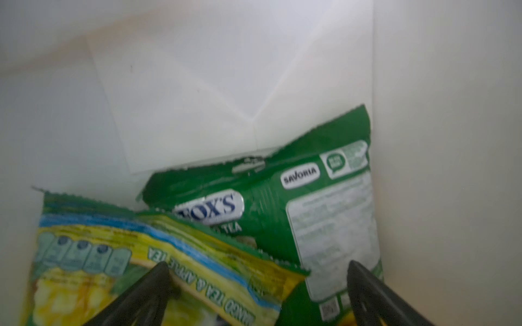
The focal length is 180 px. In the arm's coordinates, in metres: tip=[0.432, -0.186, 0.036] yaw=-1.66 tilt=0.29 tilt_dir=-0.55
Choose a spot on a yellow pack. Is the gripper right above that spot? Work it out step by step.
Yellow pack: pixel (102, 243)
Spot straight below the gripper: (257, 265)
Offset right in the image ≈ -0.075 m
Offset up in the image ≈ 0.016 m
Image right, in the arm's axes = (cos(yaw), sin(yaw)) = (cos(-1.66), sin(-1.66)) = (-0.089, -0.996)
Image up, in the arm's axes = (-sin(yaw), cos(yaw)) = (0.996, -0.089)
Move = offset right * image right + offset up * image up = -0.075 * (-0.089, -0.996) + 0.016 * (0.996, -0.089) = (0.023, 0.073) m
Target = tip + move = (0.432, -0.186) + (0.023, 0.073) = (0.455, -0.113) m
Distance to move = sqrt(0.023^2 + 0.073^2) = 0.077 m
Lined up (within 0.02 m)? 0.077 >= 0.02, so no
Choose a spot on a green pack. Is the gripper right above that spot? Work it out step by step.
Green pack: pixel (292, 201)
Spot straight below the gripper: (257, 265)
Offset right in the image ≈ 0.020 m
Offset up in the image ≈ 0.030 m
Image right, in the arm's axes = (cos(yaw), sin(yaw)) = (cos(-1.66), sin(-1.66)) = (-0.089, -0.996)
Image up, in the arm's axes = (-sin(yaw), cos(yaw)) = (0.996, -0.089)
Move = offset right * image right + offset up * image up = 0.020 * (-0.089, -0.996) + 0.030 * (0.996, -0.089) = (0.028, -0.023) m
Target = tip + move = (0.432, -0.186) + (0.028, -0.023) = (0.460, -0.209) m
Distance to move = sqrt(0.028^2 + (-0.023)^2) = 0.036 m
Lined up (within 0.02 m)? 0.036 >= 0.02, so no
